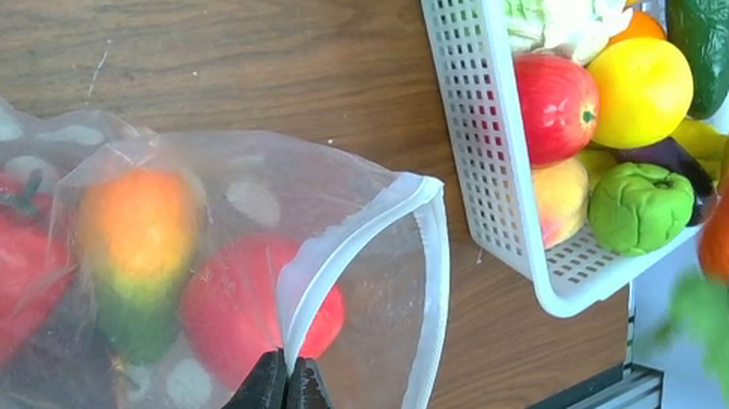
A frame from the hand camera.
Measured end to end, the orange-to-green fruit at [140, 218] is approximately 0.091 m.
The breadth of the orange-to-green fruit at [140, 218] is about 0.052 m.
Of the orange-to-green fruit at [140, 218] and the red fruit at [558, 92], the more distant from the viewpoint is the red fruit.
